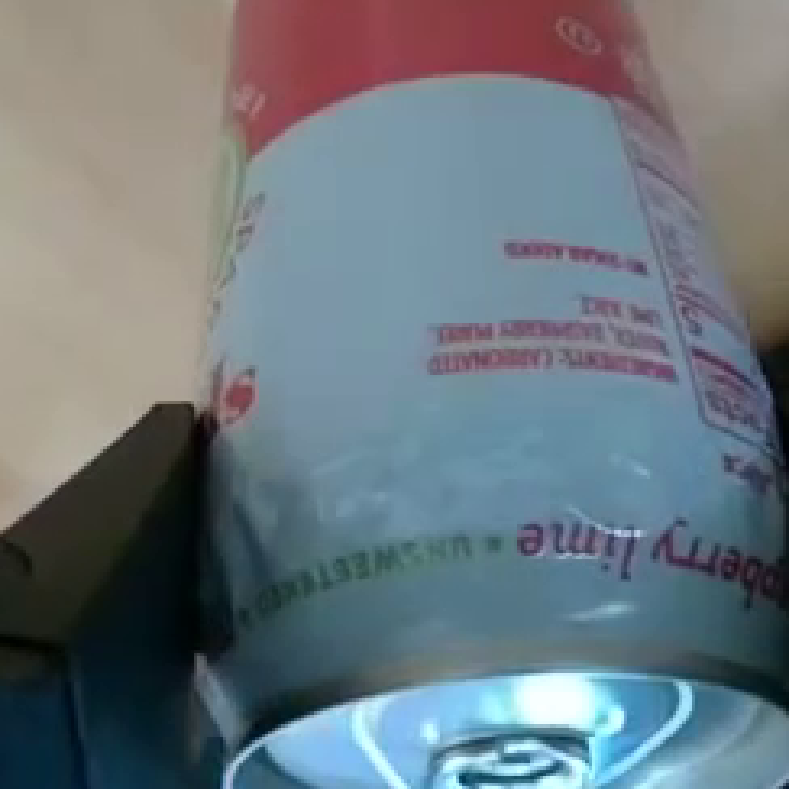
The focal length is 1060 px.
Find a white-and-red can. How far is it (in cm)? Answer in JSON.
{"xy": [454, 350], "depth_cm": 8.4}
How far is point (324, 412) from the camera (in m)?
0.085
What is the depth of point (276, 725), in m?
0.076
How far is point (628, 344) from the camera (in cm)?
8.7
